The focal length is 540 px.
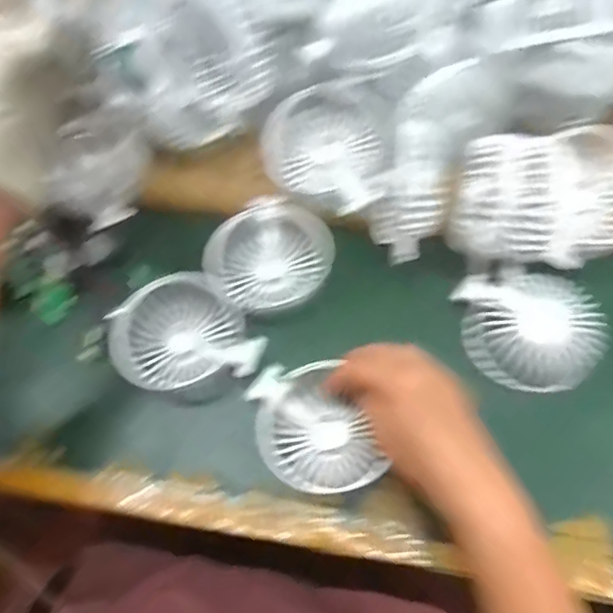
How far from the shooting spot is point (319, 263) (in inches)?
17.36

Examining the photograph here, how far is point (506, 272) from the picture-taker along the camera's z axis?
0.403 m

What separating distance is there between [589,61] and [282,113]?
23.8cm

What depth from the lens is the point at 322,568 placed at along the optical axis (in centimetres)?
45.7

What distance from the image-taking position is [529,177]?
361 millimetres

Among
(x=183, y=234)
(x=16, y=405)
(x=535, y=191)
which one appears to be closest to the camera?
(x=535, y=191)

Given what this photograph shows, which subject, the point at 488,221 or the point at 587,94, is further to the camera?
the point at 587,94

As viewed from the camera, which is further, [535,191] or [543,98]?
[543,98]

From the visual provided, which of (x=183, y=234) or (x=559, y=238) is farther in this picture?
(x=183, y=234)

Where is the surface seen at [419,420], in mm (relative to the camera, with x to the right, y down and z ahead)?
(68, 69, 322)

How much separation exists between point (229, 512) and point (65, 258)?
0.238 meters

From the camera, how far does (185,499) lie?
0.369 metres

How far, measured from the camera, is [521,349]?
371mm

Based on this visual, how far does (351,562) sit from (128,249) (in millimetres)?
327

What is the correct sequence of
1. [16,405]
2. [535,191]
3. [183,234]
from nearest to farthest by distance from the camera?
[535,191] < [16,405] < [183,234]

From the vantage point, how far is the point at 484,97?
1.366 ft

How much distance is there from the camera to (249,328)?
419mm

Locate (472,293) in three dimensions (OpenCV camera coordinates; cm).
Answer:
(12.6, -0.9, 40.7)

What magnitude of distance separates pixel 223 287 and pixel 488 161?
218 mm

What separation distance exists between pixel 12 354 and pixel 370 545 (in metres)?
0.310

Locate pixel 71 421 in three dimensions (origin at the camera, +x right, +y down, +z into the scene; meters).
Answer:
(-0.180, 0.089, 0.412)

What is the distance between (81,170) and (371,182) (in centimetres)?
22.4

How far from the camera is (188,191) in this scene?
1.528ft
